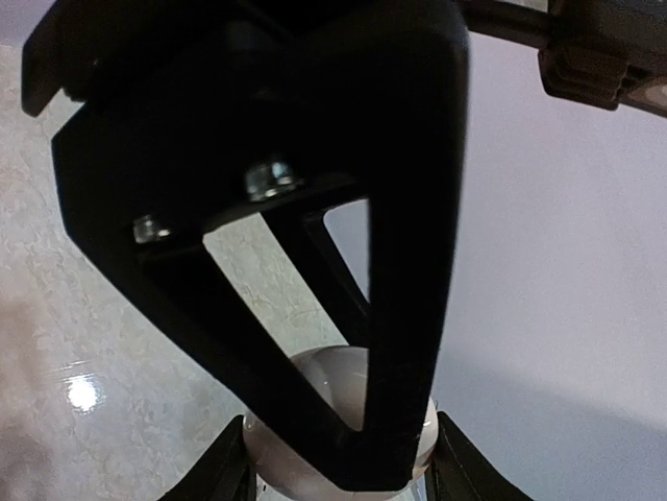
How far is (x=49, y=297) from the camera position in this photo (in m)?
0.27

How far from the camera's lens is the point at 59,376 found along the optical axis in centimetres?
25.2

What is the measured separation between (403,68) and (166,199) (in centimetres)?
3.5

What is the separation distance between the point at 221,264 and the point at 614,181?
595mm

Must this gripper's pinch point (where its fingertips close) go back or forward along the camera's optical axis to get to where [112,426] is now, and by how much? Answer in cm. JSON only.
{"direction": "forward", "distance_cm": 18.0}

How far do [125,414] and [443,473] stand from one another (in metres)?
0.34

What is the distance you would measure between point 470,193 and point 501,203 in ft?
0.18

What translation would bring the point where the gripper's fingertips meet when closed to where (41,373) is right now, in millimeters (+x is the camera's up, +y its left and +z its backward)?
(-63, 275, -145)

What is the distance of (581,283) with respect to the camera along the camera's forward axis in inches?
17.98

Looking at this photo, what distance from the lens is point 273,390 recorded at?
6.0 cm

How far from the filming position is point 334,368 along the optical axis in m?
0.09

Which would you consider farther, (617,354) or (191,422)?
(617,354)

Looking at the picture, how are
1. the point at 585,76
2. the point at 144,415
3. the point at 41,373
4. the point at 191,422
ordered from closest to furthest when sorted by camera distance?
the point at 585,76
the point at 41,373
the point at 144,415
the point at 191,422

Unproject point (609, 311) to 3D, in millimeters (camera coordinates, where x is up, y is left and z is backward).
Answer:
(-96, -422, -430)

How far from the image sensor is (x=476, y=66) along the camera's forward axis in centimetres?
53.3

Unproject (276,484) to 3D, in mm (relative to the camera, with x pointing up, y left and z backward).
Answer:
(-60, 15, -76)

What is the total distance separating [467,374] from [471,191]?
314 mm

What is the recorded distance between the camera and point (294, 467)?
0.243 ft

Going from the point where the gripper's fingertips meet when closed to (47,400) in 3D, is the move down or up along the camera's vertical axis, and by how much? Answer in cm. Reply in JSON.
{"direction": "down", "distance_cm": 8.7}

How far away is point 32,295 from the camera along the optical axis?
257mm

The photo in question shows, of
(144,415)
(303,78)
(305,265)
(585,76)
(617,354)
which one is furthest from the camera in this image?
(617,354)

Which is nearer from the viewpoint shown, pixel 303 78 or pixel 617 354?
pixel 303 78

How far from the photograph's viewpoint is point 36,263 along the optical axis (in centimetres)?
27.1

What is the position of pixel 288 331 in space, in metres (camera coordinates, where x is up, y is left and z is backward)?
(-0.122, 0.070, -0.518)

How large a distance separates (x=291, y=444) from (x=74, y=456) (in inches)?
12.81

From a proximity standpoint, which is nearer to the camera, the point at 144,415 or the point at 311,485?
the point at 311,485

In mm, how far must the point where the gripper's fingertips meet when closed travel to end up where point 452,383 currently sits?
565
